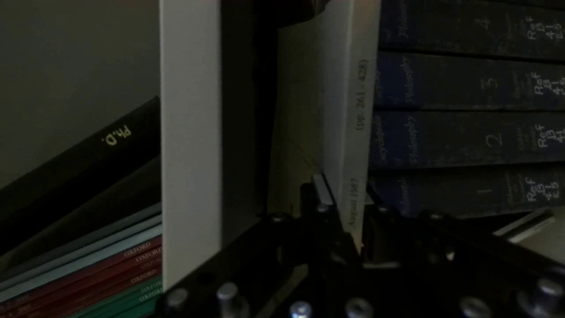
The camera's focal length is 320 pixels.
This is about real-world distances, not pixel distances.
spatial distance pixel (276,221) to pixel (9,40) - 16.9 in
farther from viewpoint pixel (454,80) vs pixel (276,221) - Pixel (454,80)
estimated depth of pixel (9,40) - 14.5 in
pixel (454,80) ↔ pixel (435,191) distance - 3.6 in
real distance pixel (431,76) to pixel (471,200) - 4.2 in
